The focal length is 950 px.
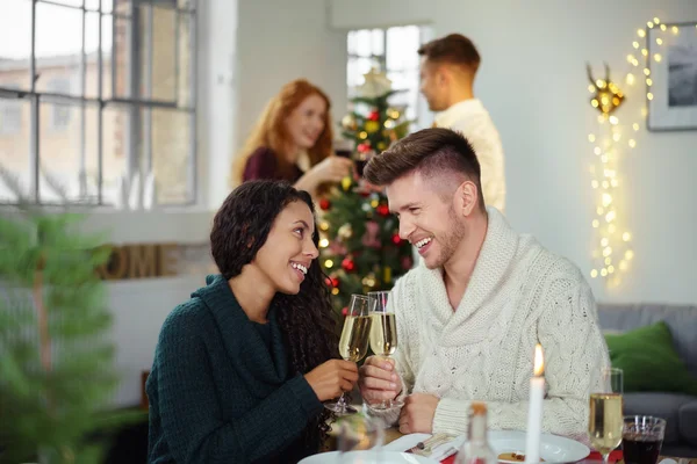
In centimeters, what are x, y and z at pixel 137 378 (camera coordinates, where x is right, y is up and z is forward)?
(-108, -75, 486)

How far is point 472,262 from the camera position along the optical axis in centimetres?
232

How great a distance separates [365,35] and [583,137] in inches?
79.2

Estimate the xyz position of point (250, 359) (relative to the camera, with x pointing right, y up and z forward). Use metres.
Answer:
(-0.20, -0.26, 1.97)

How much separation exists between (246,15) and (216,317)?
13.1 ft

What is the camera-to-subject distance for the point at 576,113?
18.8 ft

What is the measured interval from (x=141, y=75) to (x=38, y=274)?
4.79 m

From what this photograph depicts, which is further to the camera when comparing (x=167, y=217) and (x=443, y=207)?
(x=167, y=217)

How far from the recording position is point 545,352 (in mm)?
2113

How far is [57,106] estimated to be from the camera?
15.9ft

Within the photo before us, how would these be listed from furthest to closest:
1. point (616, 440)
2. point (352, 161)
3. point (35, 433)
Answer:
point (352, 161)
point (616, 440)
point (35, 433)

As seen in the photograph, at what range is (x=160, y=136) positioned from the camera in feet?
17.8

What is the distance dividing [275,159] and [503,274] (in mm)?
2532

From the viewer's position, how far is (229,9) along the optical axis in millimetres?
5609

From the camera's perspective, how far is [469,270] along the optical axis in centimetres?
232

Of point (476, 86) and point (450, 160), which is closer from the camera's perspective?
point (450, 160)

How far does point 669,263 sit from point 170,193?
2.90 m

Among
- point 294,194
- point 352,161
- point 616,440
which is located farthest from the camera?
point 352,161

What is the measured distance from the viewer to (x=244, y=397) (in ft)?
6.40

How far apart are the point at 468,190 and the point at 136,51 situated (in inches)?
134

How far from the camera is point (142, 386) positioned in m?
4.84

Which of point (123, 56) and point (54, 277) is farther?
point (123, 56)

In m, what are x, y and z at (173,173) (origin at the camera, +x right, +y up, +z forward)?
(-1.02, 0.34, 5.53)
